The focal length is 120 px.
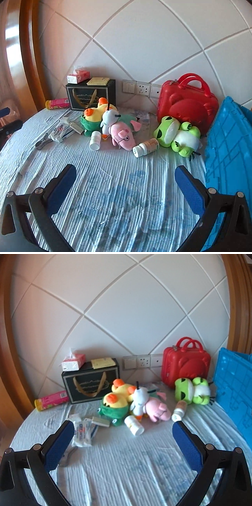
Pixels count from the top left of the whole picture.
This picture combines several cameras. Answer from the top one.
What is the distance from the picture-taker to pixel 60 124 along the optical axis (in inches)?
21.55

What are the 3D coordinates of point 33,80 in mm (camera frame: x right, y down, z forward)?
(-708, -366, 663)

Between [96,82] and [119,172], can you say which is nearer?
[119,172]

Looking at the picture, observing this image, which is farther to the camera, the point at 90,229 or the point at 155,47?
the point at 155,47

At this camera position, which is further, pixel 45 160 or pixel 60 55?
pixel 60 55

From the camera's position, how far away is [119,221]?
0.923ft

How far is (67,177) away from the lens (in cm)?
8.8

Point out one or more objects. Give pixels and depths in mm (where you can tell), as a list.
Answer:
- metal clip [43, 142]: 488 mm
- packet [62, 131]: 528 mm
- pig [123, 135]: 453 mm
- crate [237, 161]
- frog [178, 136]: 467 mm

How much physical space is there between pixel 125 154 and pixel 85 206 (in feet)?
0.86

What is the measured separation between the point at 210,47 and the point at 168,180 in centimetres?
66.6

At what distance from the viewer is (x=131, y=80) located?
0.65 meters

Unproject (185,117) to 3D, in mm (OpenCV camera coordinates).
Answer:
(272, -42, 497)

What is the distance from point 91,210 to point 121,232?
12.3 cm

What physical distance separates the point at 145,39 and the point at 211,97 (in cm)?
42.3

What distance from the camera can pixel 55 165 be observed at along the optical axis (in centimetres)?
41.9

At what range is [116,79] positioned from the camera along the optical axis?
664 millimetres

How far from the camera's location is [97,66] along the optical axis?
2.090 ft

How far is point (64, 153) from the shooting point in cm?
47.0
